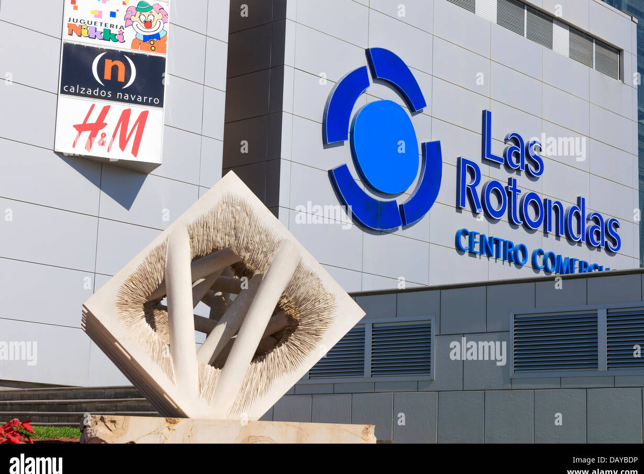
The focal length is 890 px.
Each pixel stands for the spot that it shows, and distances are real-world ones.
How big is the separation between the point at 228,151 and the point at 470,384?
14000mm

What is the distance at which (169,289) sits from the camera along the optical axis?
11079mm

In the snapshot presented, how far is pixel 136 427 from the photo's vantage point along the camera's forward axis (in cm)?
1002

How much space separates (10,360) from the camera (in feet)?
68.6

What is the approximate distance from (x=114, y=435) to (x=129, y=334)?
135 centimetres

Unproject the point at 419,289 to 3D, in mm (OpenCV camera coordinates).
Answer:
(1893, 1025, 17290)

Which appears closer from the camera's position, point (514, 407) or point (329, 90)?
point (514, 407)

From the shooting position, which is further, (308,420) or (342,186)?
(342,186)

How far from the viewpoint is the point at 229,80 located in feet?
92.1

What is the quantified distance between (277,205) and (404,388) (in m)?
9.41

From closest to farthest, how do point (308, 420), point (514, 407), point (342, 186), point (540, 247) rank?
point (514, 407), point (308, 420), point (342, 186), point (540, 247)

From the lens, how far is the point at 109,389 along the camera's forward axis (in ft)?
62.4

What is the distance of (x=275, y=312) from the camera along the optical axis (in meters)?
12.3

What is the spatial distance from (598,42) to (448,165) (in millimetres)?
11718

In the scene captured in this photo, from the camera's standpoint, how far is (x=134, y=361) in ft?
35.0

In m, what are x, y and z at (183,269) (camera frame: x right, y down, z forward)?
(-1.72, 0.40, 11.06)

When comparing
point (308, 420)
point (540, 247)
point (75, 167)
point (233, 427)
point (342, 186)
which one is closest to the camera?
point (233, 427)

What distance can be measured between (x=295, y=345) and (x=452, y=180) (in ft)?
63.5

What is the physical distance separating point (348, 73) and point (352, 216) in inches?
178

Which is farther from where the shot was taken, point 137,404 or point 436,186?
point 436,186

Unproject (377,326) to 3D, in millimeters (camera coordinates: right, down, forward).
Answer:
(1109, 1797, 17899)

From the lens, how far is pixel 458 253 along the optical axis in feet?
98.3

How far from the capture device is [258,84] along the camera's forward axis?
26.8 metres
